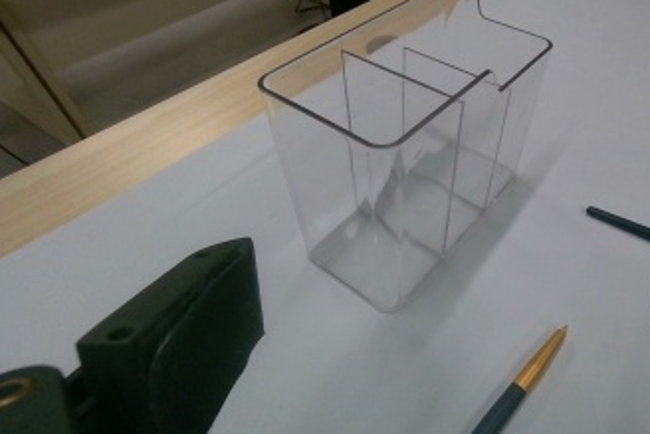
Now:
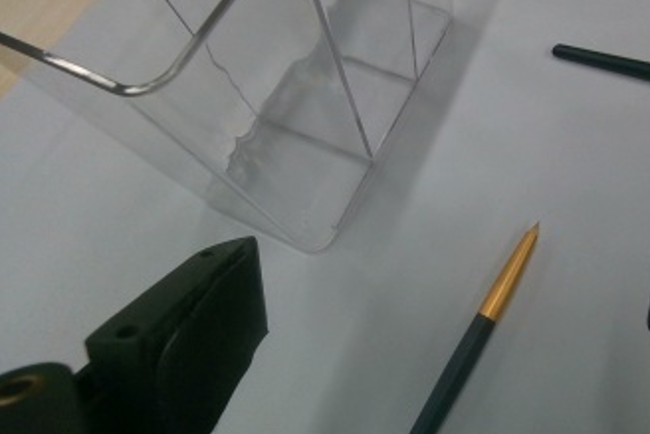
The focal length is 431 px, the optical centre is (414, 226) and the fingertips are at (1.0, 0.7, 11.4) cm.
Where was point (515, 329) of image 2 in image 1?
[542, 404]
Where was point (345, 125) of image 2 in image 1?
[427, 228]
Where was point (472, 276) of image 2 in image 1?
[509, 355]
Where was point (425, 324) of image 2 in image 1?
[466, 384]
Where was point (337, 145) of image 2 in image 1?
[419, 240]
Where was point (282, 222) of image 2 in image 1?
[364, 283]
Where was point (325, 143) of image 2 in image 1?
[410, 237]
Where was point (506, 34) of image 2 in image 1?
[553, 193]
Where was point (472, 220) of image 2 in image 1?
[514, 314]
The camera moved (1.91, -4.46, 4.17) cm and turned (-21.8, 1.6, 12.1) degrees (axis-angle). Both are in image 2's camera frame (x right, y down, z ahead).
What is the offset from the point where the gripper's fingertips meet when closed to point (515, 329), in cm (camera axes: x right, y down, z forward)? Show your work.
Same point in image 1: (542, 404)
Lens distortion: small
Corrected for the turn = (542, 404) rotated by (21.8, -1.6, -12.1) degrees = (536, 205)
Disparity in y = 205 − 329 = -124 px
Pixels from centre = 205 − 226 = -21 px
Depth = (focal length × move down − pixels from centre × move ahead) / disparity = (431 × (-4.46) − (-21) × 4.17) / (-124) = (-1922.26 − (-87.57)) / (-124) = -1834.69 / (-124) = 14.8 cm
Right of the camera = (x − centre x) × depth / focal length = (515 − 414) × 14.8 / 431 = 3.5 cm
Down from the camera = (y − centre y) × depth / focal length = (329 − 226) × 14.8 / 431 = 3.5 cm
From the fingertips = (right, down, depth) − fingertips = (3.5, 3.5, 14.8) − (1.0, 0.7, 11.4) = (2.5, 2.8, 3.4) cm
Is that point where the fingertips would close? no
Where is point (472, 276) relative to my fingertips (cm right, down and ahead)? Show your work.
Same point in image 1: (509, 355)
Lens distortion: small
Corrected for the turn = (509, 355) rotated by (21.8, -1.6, -12.1) degrees = (501, 168)
Disparity in y = 168 − 276 = -108 px
Pixels from centre = 168 − 226 = -58 px
Depth = (focal length × move down − pixels from centre × move ahead) / disparity = (431 × (-4.46) − (-58) × 4.17) / (-108) = (-1922.26 − (-241.86)) / (-108) = -1680.4 / (-108) = 15.6 cm
Right of the camera = (x − centre x) × depth / focal length = (472 − 414) × 15.6 / 431 = 2.1 cm
Down from the camera = (y − centre y) × depth / focal length = (276 − 226) × 15.6 / 431 = 1.8 cm
From the fingertips = (right, down, depth) − fingertips = (2.1, 1.8, 15.6) − (1.0, 0.7, 11.4) = (1.1, 1.1, 4.2) cm
Is that point where the fingertips would close? no
